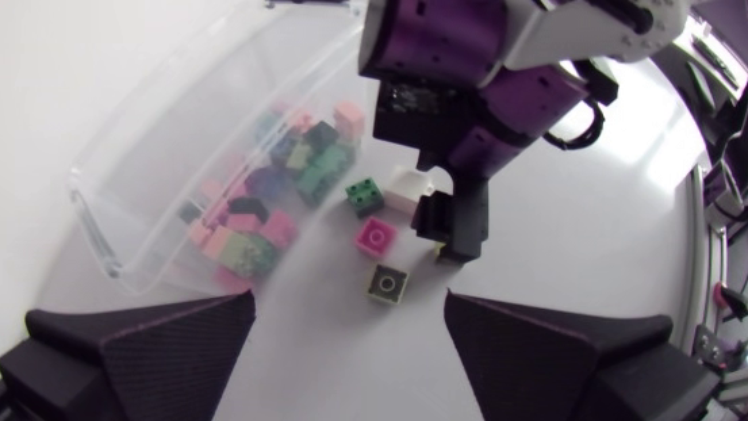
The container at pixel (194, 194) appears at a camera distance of 15 centimetres.
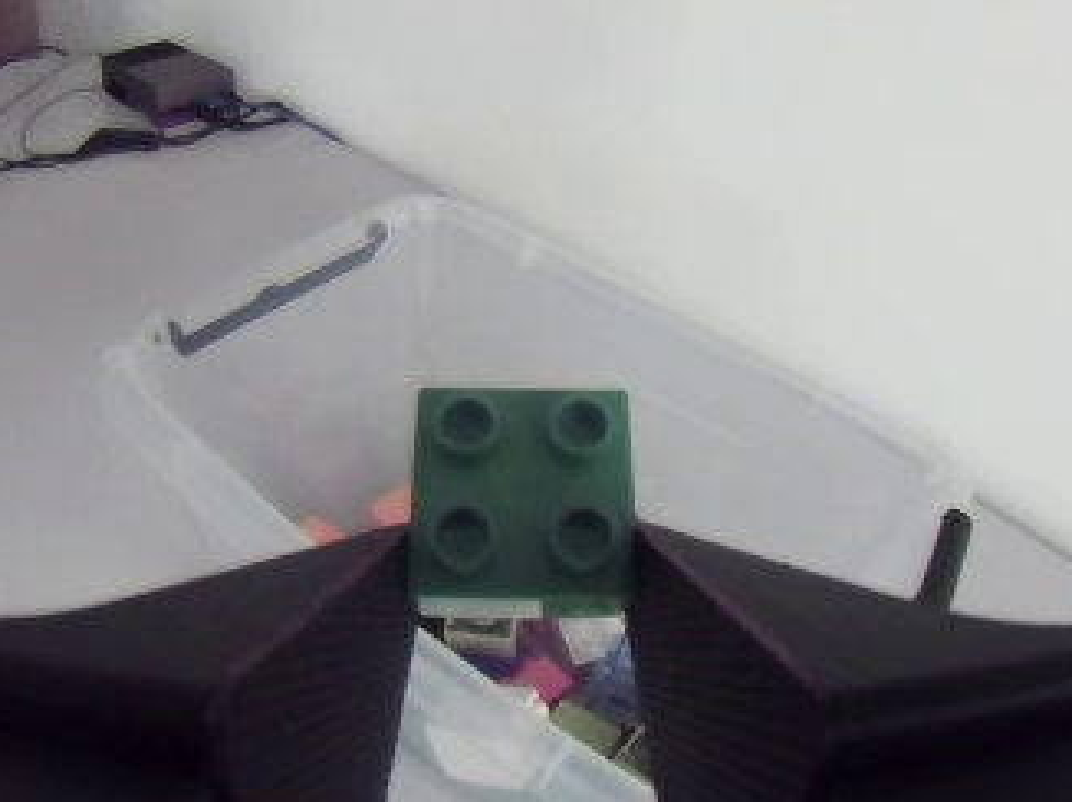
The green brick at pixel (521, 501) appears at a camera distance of 10 centimetres.
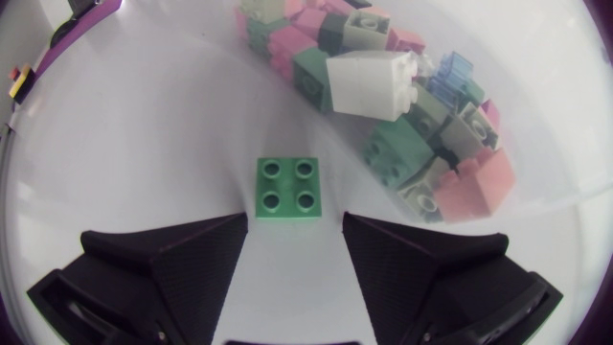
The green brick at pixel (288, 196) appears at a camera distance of 10 centimetres.
